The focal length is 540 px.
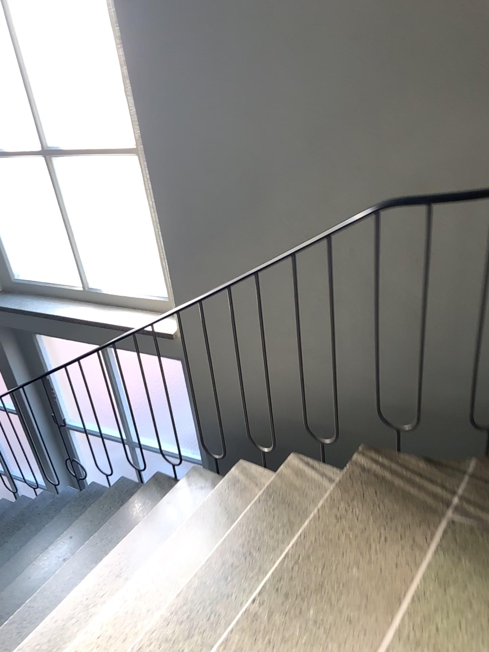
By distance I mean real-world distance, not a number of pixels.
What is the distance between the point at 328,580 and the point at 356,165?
4.56 ft

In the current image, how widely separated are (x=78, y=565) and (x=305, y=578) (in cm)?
139

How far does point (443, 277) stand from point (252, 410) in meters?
1.16

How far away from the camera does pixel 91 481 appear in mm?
3740

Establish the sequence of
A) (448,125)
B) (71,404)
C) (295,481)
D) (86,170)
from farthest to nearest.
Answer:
(71,404) > (86,170) > (295,481) > (448,125)

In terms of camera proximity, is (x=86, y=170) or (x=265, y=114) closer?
(x=265, y=114)

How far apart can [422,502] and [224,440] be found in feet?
4.29

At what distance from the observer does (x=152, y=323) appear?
2.76 metres

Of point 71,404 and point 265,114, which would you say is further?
point 71,404

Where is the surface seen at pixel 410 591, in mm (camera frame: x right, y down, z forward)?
(445, 721, 1468)

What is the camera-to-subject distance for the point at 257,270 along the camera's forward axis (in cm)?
240

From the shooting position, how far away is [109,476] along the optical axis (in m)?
3.61

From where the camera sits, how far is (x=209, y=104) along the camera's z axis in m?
2.12

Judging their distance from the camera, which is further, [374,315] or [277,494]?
[374,315]

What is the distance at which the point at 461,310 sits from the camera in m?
2.07

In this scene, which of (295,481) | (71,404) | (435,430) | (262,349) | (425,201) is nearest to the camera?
(425,201)

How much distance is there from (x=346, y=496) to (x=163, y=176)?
153cm

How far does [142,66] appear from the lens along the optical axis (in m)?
2.18

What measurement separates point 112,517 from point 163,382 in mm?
732

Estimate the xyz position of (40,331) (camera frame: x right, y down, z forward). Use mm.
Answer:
(-1328, 45, 3520)

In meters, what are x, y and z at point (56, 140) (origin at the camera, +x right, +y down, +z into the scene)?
(-1.01, -0.99, 2.91)

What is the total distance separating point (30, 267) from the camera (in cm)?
353

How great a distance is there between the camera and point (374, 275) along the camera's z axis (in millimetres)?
2154
